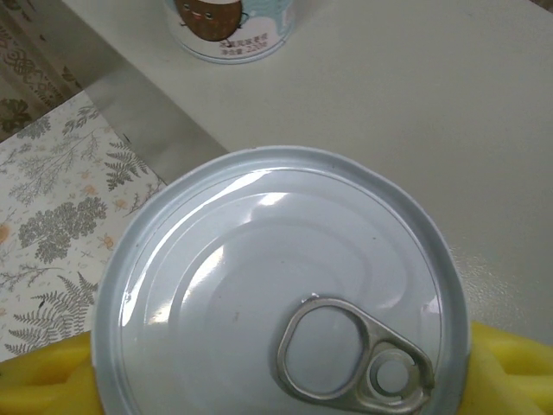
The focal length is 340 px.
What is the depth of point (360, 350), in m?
0.068
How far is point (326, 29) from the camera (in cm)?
19.9
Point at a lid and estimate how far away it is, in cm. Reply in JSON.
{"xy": [280, 284], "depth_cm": 7.1}
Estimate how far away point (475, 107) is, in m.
0.181
